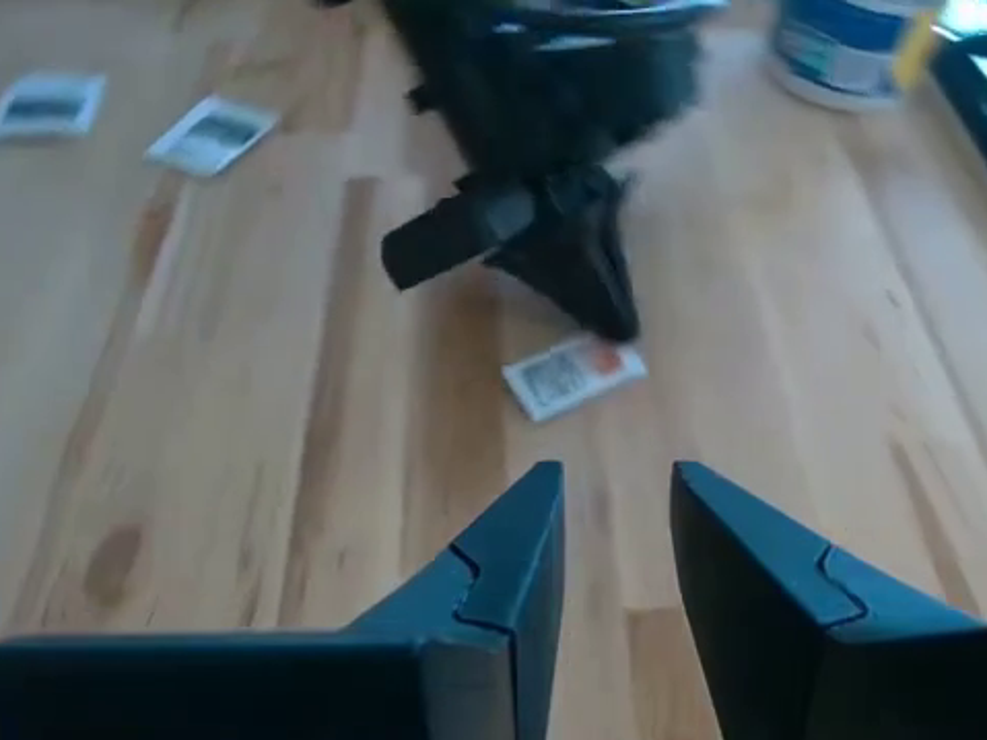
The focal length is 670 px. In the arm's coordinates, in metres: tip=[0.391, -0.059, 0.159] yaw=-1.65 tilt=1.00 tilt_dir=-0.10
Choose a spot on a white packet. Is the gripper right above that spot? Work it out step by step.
White packet: at (575, 380)
Where the gripper would land: (566, 694)
Error right in the picture: about 0.004 m
Error up in the picture: about 0.137 m
Picture right, in the arm's axes = (cos(yaw), sin(yaw)) = (cos(-1.65), sin(-1.65)) = (-0.079, -0.997)
Picture up, in the arm's axes = (-sin(yaw), cos(yaw)) = (0.997, -0.079)
Move = error right * picture right + error up * picture up = 0.004 * (-0.079, -0.997) + 0.137 * (0.997, -0.079) = (0.136, -0.015) m
New position = tip + move = (0.391, -0.059) + (0.136, -0.015) = (0.527, -0.074) m
Length of the move = sqrt(0.136^2 + (-0.015)^2) = 0.137 m
Lined up (within 0.02 m)? 0.137 >= 0.02, so no
